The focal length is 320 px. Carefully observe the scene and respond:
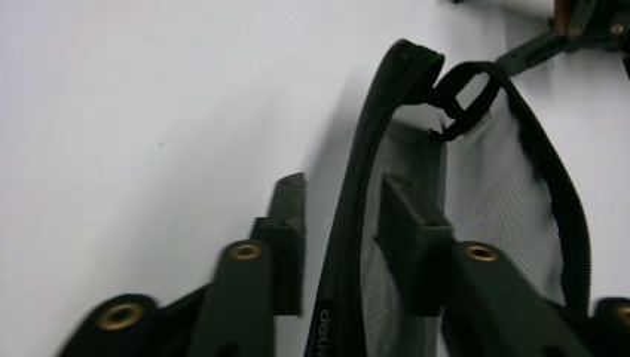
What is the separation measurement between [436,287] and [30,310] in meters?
0.173

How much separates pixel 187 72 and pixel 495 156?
0.704 feet

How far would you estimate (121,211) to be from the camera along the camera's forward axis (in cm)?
17.0

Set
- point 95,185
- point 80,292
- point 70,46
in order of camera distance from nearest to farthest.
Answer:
point 80,292 → point 95,185 → point 70,46

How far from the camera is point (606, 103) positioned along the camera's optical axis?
261mm

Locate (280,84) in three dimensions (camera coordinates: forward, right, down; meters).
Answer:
(0.226, -0.025, -0.066)

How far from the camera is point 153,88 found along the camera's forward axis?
0.211m

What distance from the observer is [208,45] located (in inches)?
9.28

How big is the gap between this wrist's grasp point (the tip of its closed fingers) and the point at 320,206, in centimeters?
7.2

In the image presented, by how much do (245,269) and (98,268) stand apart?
0.130 metres

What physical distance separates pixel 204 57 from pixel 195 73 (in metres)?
0.017

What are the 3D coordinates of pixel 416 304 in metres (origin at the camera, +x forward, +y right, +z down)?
(0.080, 0.025, 0.031)

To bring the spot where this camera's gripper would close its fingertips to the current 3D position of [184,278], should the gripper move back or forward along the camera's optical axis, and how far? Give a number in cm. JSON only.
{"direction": "forward", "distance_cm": 4.4}

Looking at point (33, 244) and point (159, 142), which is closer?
point (33, 244)

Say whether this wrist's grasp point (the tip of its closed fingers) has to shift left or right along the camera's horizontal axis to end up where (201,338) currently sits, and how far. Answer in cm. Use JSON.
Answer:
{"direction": "left", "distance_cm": 2.7}

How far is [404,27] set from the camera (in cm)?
27.5

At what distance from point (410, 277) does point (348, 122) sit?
0.492 feet

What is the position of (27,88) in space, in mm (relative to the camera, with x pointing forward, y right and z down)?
(199, -179, -56)

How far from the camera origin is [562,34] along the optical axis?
23.1cm

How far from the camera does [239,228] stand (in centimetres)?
17.3

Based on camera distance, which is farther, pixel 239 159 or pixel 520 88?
pixel 520 88

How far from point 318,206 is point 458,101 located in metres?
0.112

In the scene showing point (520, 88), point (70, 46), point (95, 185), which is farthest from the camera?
point (520, 88)

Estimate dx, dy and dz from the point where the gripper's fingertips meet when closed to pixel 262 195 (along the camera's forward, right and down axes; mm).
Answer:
(70, -40, 2)

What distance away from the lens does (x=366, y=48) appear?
0.255 m

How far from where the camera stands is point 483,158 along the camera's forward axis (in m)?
0.212

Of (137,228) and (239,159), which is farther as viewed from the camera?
(239,159)
